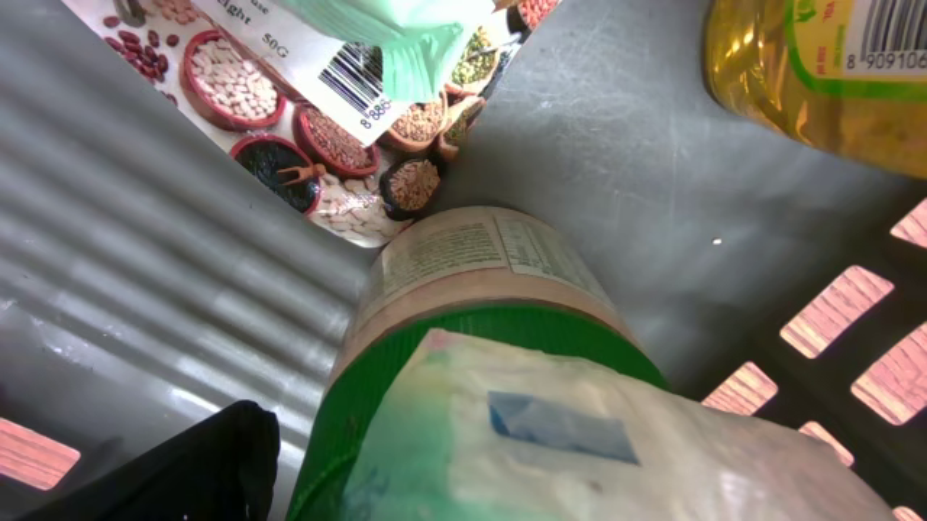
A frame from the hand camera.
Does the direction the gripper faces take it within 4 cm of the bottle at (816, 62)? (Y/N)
N
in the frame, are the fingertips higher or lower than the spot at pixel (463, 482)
In the frame, the fingertips appear higher than the spot at pixel (463, 482).
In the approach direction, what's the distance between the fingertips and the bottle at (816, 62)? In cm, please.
Around 2.2 cm forward.
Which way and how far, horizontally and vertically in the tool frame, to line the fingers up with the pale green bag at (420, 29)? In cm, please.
It's 0.6 cm left and 7.2 cm up in the gripper's frame.
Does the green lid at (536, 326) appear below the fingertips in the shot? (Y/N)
N.
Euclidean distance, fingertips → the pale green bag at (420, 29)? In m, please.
That's about 0.074 m.
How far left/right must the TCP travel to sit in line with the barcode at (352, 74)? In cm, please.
My estimate is 2.2 cm left.
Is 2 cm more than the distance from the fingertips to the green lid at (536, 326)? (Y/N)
N
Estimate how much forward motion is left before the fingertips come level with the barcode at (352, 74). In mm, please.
About 30 mm along the axis.
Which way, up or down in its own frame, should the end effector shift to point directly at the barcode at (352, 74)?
In the gripper's own frame, pointing straight at the barcode at (352, 74) requires the gripper to move up.
